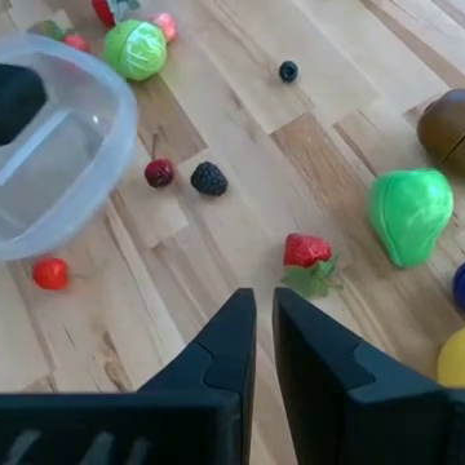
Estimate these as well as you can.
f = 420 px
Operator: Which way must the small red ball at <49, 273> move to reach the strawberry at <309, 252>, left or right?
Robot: right
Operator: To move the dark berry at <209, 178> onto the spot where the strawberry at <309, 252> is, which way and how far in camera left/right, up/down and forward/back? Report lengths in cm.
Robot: 6.4 to the right, 5.2 down, 4.1 back
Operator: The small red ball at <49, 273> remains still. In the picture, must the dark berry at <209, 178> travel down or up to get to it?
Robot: down
